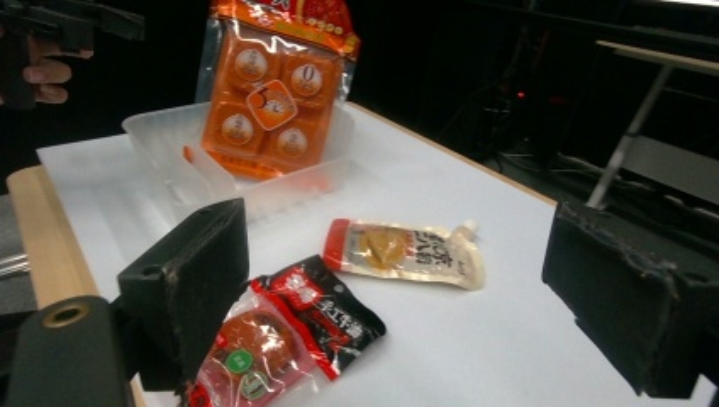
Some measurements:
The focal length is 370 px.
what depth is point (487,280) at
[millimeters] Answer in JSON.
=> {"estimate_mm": 373}
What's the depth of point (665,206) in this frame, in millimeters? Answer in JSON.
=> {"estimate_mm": 1730}
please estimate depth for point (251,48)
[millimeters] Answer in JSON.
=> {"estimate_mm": 437}
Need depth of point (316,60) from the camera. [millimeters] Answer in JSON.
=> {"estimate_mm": 452}
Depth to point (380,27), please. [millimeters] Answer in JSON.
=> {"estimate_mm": 1677}
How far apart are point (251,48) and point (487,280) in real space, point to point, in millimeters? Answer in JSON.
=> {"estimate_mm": 373}
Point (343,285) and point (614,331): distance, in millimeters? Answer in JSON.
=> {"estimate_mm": 271}
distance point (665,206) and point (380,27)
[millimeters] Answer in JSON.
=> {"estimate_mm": 1579}
